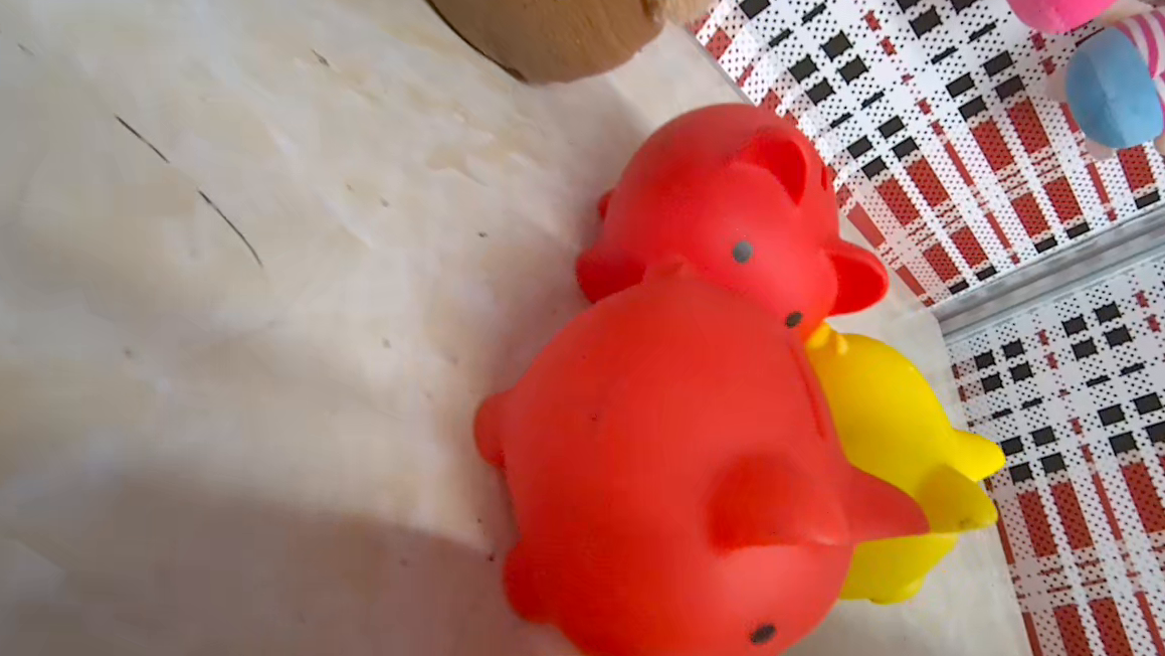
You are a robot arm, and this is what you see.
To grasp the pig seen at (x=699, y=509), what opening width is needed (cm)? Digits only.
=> 10.5
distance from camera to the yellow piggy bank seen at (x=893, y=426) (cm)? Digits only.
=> 29.8
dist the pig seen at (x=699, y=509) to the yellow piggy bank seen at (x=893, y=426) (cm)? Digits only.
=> 16.1
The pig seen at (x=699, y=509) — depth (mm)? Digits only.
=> 169
